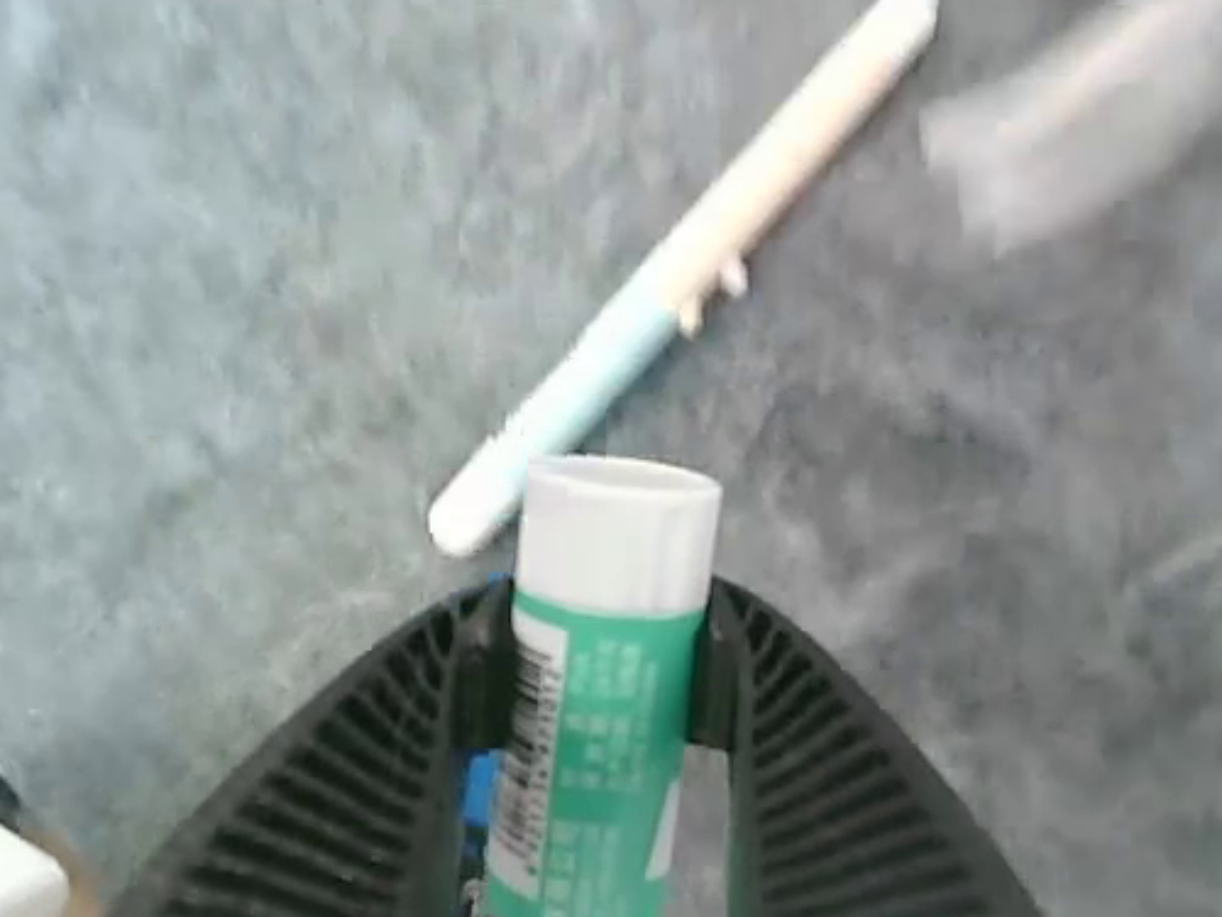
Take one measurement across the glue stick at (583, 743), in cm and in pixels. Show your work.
Physical span ≈ 1.9 cm
Endpoints: (512, 735), (682, 755)
Span in the image = √((682 - 512)² + (755 - 735)²) = 171 px
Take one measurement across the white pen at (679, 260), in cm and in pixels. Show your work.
Physical span ≈ 1.6 cm
Endpoints: (658, 241), (716, 293)
Span in the image = √((716 - 658)² + (293 - 241)²) = 78 px
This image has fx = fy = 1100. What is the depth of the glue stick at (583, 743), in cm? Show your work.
Distance = focal length · physical span / span in the image = 1100 · 1.9 / 171 = 12.2 cm
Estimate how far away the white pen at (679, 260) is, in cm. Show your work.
Distance = focal length · physical span / span in the image = 1100 · 1.6 / 78 = 22.6 cm
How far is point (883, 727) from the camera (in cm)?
10.6
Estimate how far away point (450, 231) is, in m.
0.236
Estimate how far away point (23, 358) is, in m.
0.235
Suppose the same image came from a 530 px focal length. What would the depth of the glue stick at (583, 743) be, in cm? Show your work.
Distance = focal length · physical span / span in the image = 530 · 1.9 / 171 = 5.9 cm
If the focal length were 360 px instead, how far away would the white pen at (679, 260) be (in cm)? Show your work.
Distance = focal length · physical span / span in the image = 360 · 1.6 / 78 = 7.4 cm
